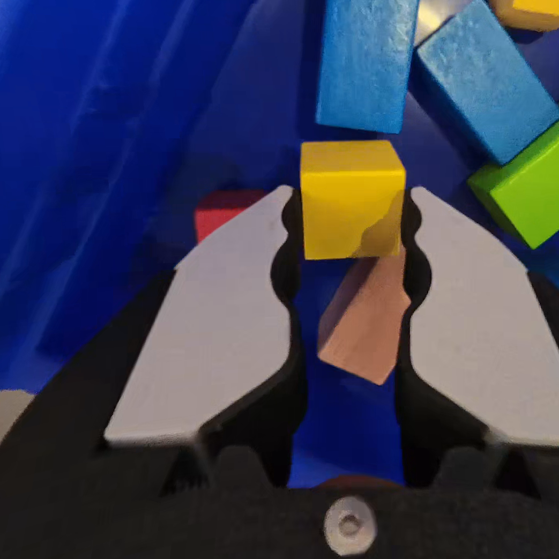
Query: Estimate depth: the yellow cube near (350, 196). Give it in centimetres.
Result: 12
Query: What distance is the blue bin near (119, 45) from the camera at? Give it in centimetres.
Result: 10
Query: Let me know how far beyond the spot at pixel (98, 116) the spot at pixel (541, 117) sits along the viewing direction. Give it in centimetres.
Result: 3
Query: Say how far the yellow cube near (350, 196) is from the spot at pixel (502, 70). Give it in centimetres.
Result: 7
Query: For the spot at pixel (456, 144) and the spot at pixel (502, 70), whose distance to the camera is larger?
Result: spot at pixel (456, 144)
Query: How far from the camera would you say the spot at pixel (220, 113) is? Give it in centimetres.
Result: 17
